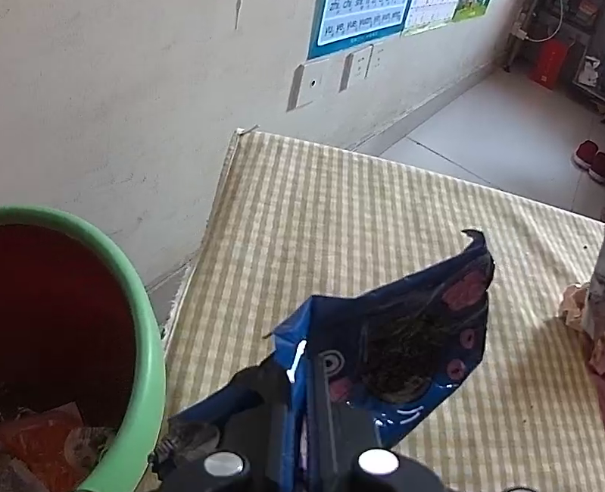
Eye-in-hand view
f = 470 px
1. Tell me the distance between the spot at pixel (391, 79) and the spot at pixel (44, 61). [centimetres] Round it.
92cm.
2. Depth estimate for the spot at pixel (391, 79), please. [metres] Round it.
1.13m.
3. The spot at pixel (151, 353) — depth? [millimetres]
233mm.
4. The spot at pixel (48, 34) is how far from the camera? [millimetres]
362mm.
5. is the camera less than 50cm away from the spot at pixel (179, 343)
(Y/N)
Y.
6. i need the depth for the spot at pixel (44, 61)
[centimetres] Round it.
38cm.
